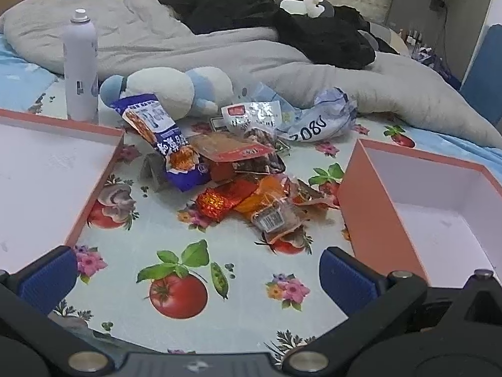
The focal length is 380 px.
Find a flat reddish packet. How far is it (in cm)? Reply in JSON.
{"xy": [233, 149], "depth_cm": 59.1}
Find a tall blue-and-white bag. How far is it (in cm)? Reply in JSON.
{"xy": [163, 139], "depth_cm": 56.8}
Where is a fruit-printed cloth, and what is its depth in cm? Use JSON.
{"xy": [180, 290], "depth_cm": 42.7}
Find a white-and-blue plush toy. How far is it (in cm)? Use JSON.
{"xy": [170, 89], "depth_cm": 66.6}
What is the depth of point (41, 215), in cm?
48.6
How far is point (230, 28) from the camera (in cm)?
103.1
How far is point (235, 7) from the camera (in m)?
1.106
